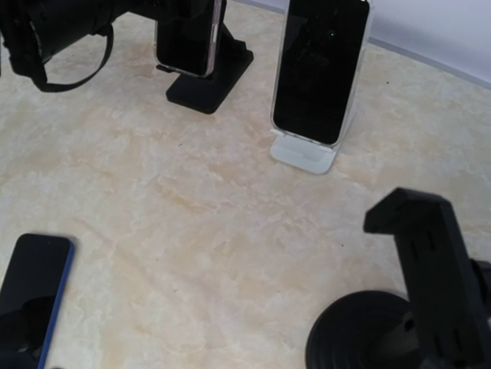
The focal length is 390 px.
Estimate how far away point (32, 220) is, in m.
0.41
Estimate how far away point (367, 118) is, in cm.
43.4
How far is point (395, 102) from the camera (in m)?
0.44
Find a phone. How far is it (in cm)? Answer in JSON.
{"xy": [324, 36], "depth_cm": 32.1}
